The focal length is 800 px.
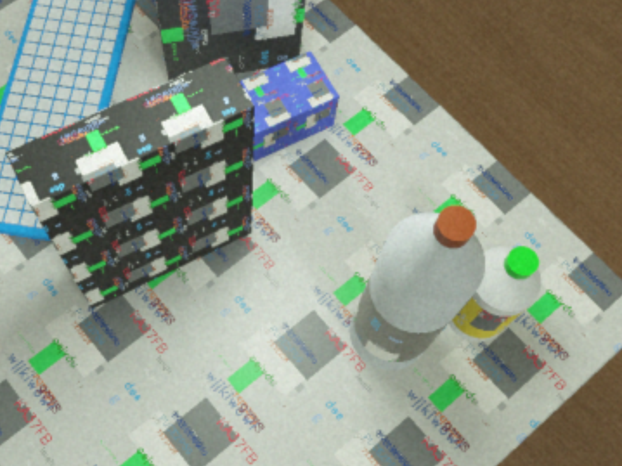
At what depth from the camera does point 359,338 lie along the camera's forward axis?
0.861m

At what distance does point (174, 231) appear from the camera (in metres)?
0.823

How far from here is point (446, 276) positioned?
0.658 meters

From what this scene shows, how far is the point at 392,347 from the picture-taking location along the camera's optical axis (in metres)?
0.809

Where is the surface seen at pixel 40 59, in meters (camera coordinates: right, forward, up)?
(-0.338, 0.995, 0.217)

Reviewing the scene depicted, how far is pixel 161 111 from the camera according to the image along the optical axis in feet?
2.221

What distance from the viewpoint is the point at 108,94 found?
0.987 meters

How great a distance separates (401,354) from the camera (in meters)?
0.827

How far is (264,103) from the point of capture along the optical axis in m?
0.933

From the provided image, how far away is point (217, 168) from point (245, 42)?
0.277 metres

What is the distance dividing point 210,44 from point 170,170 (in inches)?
11.92

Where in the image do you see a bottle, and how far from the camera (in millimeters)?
[499, 293], 798 millimeters

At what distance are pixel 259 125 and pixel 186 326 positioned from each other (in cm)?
24.3

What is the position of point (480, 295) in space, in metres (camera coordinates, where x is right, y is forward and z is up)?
(0.168, 0.811, -0.062)

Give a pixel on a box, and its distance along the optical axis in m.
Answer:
(290, 103), 0.936 m
